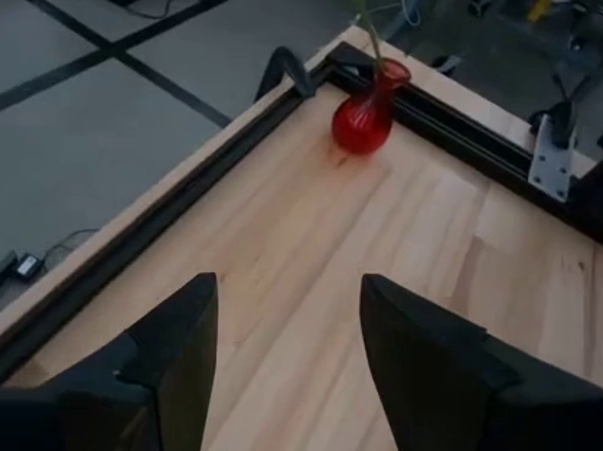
(1) What side-to-side motion aligns the claw with the black frame rail @ (152, 221)? Report lengths in centimetres. Roughly is fine. Answer in JSON. Positive means left.
Solution: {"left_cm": 10}
(2) How far does the black frame rail @ (152, 221) lie from the point of view of this shot? Report lengths in centimetres. Roughly is fine. Answer in JSON.
Solution: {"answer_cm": 41}
